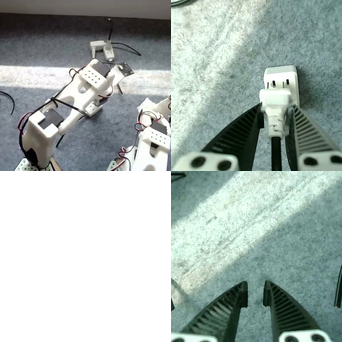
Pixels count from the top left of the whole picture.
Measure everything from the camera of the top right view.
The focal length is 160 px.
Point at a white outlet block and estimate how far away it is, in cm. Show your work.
Location: (280, 78)
Endpoints: (264, 88), (298, 85)
Span in pixels = √((298 - 264)² + (88 - 85)²) = 34 px
Real span ≈ 3.0 cm
Depth = focal length × real span / span in pixels = 160 × 3.0 / 34 = 14.1 cm
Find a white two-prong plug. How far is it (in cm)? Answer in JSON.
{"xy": [274, 102], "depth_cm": 12.3}
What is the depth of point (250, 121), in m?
0.109
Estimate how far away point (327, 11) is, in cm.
13.2
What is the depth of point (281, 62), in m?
0.152
